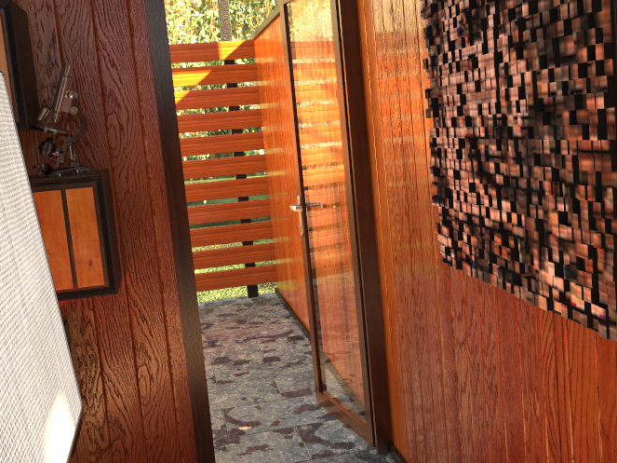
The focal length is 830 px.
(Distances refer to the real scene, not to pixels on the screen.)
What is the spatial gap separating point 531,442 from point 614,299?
0.68m

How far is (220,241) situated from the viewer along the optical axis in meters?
6.30

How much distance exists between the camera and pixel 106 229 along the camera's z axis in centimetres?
267

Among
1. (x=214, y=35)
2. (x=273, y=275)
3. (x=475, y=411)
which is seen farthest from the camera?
(x=214, y=35)

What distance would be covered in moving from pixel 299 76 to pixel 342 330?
3.62 feet

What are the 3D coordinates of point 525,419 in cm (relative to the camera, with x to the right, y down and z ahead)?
(50, 44, 189)

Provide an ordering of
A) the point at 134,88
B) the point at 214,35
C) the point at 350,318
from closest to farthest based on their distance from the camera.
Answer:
the point at 134,88 < the point at 350,318 < the point at 214,35

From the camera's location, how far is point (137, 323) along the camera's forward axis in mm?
3021

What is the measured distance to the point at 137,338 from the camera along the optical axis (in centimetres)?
303

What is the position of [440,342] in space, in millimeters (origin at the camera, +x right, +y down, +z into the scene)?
(398, 334, 2467)

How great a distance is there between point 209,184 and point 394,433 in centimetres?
342

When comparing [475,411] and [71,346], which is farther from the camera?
[71,346]

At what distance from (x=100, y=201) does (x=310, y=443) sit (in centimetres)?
139

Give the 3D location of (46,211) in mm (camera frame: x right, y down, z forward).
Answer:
(-805, -61, 2614)

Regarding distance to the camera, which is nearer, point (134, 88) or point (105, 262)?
point (105, 262)

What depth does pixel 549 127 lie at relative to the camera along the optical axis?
4.74 ft

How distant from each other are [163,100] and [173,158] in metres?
0.21

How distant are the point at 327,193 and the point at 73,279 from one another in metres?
1.16

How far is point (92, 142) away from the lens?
2.92 m

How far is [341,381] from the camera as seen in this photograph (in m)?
3.58

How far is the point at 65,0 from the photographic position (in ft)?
9.36

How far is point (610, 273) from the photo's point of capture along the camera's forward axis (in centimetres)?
130

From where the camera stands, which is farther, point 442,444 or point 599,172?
point 442,444
